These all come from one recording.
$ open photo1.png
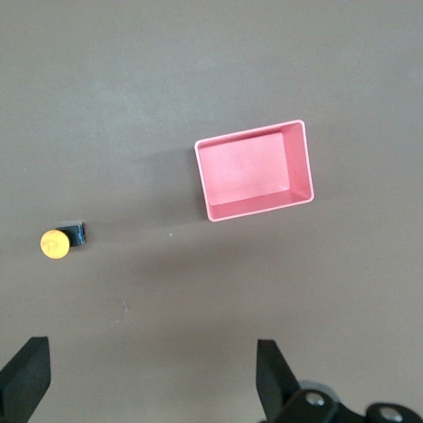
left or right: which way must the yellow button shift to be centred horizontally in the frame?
Right

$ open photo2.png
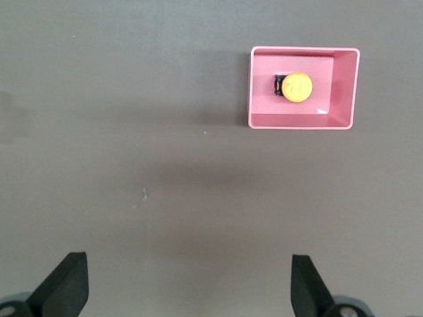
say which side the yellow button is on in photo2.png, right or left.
Right

